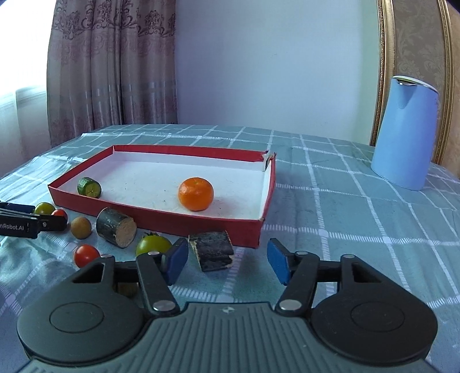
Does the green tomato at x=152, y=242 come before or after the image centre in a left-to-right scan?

Before

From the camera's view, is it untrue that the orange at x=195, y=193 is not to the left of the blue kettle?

Yes

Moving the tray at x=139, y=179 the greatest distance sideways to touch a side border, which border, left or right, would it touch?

Right

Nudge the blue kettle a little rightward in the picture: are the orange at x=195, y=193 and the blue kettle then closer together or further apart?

Further apart

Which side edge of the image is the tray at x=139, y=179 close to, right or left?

Left

